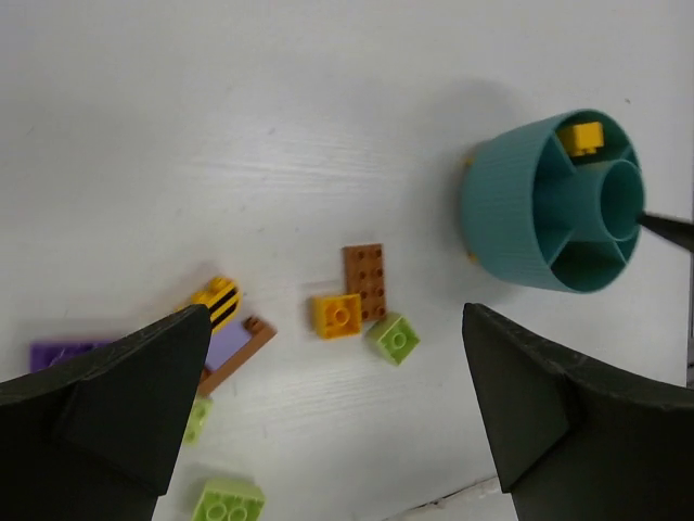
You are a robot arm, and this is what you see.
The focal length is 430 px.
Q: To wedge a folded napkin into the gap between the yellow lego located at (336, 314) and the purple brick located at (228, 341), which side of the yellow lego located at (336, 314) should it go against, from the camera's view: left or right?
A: left
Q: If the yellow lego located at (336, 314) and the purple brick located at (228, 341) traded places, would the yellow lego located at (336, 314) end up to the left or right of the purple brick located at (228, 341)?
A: left
